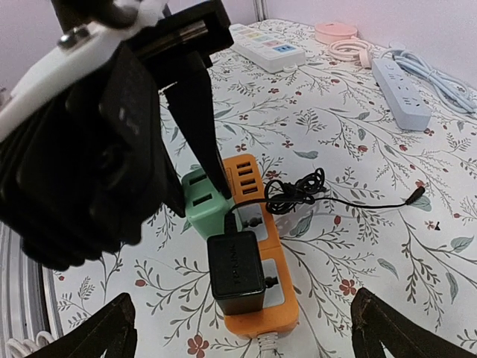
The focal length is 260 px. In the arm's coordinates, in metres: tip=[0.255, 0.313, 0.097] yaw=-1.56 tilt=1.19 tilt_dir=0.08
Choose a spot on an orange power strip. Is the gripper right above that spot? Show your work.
Orange power strip: at (277, 318)
Where the gripper would land: (242, 309)
Gap right in the picture ≈ 0.012 m
Gap up in the picture ≈ 0.006 m (measured parallel to the ground, though from here the point appears below the landing spot)
Picture right, in the arm's axes = (cos(yaw), sin(yaw)) = (cos(-1.56), sin(-1.56)) = (0.011, -1.000)
Picture up, in the arm's axes = (-sin(yaw), cos(yaw)) = (1.000, 0.011)
Move = gap right * picture right + gap up * picture up = 0.012 * (0.011, -1.000) + 0.006 * (1.000, 0.011) = (0.006, -0.012) m
New position = tip + move = (0.255, 0.313) + (0.006, -0.012) = (0.261, 0.301) m
Length of the move = sqrt(0.006^2 + (-0.012)^2) = 0.013 m
Lined up (within 0.02 m)? 0.013 < 0.02, so yes
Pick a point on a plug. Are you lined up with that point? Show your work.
Plug: at (237, 280)
Where the gripper would land: (242, 309)
Gap right in the picture ≈ -0.004 m
Gap up in the picture ≈ 0.017 m
Picture right, in the arm's axes = (cos(yaw), sin(yaw)) = (cos(-1.56), sin(-1.56)) = (0.011, -1.000)
Picture up, in the arm's axes = (-sin(yaw), cos(yaw)) = (1.000, 0.011)
Move = gap right * picture right + gap up * picture up = -0.004 * (0.011, -1.000) + 0.017 * (1.000, 0.011) = (0.017, 0.004) m
New position = tip + move = (0.255, 0.313) + (0.017, 0.004) = (0.272, 0.317) m
Length of the move = sqrt(0.017^2 + 0.004^2) = 0.017 m
Lined up (within 0.02 m)? 0.017 < 0.02, so yes
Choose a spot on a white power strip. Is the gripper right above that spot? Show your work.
White power strip: at (411, 113)
Where the gripper would land: (242, 309)
Gap right in the picture ≈ 0.201 m
Gap up in the picture ≈ 0.201 m
Picture right, in the arm's axes = (cos(yaw), sin(yaw)) = (cos(-1.56), sin(-1.56)) = (0.011, -1.000)
Picture up, in the arm's axes = (-sin(yaw), cos(yaw)) = (1.000, 0.011)
Move = gap right * picture right + gap up * picture up = 0.201 * (0.011, -1.000) + 0.201 * (1.000, 0.011) = (0.203, -0.199) m
New position = tip + move = (0.255, 0.313) + (0.203, -0.199) = (0.458, 0.114) m
Length of the move = sqrt(0.203^2 + (-0.199)^2) = 0.284 m
Lined up (within 0.02 m)? 0.284 >= 0.02, so no
